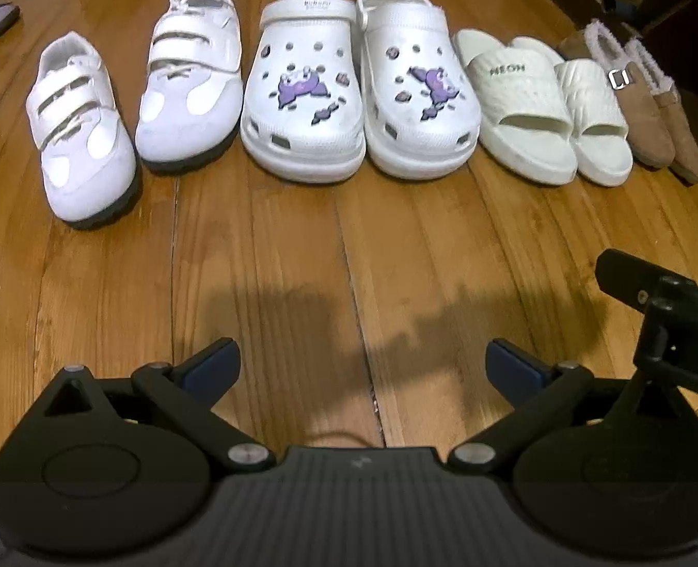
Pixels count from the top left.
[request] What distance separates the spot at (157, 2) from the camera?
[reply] 48.1 centimeters, roughly.
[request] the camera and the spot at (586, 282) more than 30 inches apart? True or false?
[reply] false
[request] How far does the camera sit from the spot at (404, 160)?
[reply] I'd say 31.2 centimeters.
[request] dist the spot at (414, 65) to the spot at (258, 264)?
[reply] Just about 22.3 centimeters.
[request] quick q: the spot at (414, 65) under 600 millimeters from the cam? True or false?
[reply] true
